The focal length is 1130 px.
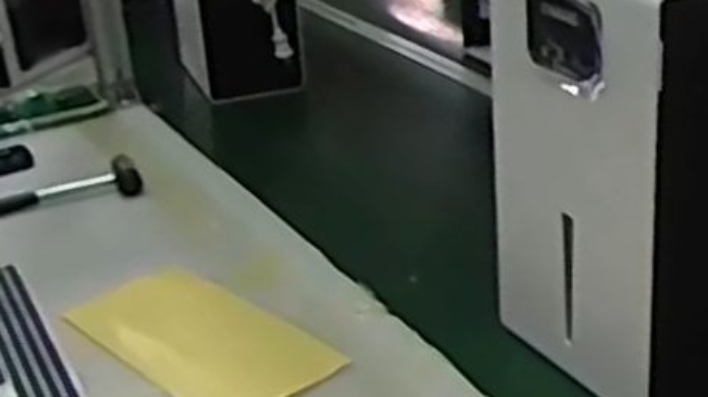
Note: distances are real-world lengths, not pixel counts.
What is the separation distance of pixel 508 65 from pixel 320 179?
0.97m

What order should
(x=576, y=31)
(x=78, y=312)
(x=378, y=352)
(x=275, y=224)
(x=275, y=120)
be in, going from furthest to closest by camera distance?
1. (x=275, y=120)
2. (x=275, y=224)
3. (x=78, y=312)
4. (x=378, y=352)
5. (x=576, y=31)

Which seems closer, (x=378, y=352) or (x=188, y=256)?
(x=378, y=352)

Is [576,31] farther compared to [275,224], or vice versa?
[275,224]

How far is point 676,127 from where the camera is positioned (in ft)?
2.49

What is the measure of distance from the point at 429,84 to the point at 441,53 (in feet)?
0.24

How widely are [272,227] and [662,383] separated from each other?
0.55 m

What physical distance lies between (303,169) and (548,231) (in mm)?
959

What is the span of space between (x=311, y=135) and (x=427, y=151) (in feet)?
0.62

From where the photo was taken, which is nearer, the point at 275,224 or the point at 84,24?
the point at 275,224

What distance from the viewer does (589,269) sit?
882mm

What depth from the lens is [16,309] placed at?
1147 mm

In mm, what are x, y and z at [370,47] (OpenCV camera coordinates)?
(26, -241, 1809)

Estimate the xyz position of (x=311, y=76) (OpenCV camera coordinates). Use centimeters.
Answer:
(-6.4, -18.6, 174.6)

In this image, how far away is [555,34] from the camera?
827mm

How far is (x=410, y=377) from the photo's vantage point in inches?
36.43

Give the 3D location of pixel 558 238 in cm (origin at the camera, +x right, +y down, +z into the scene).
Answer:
(16.5, 3.2, 90.4)

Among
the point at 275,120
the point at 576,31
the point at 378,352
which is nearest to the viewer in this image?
the point at 576,31

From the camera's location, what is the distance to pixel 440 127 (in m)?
1.82

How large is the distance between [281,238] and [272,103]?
0.52m

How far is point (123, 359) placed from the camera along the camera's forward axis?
1.00m

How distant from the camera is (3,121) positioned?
165.6 cm

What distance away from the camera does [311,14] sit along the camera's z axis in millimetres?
1888
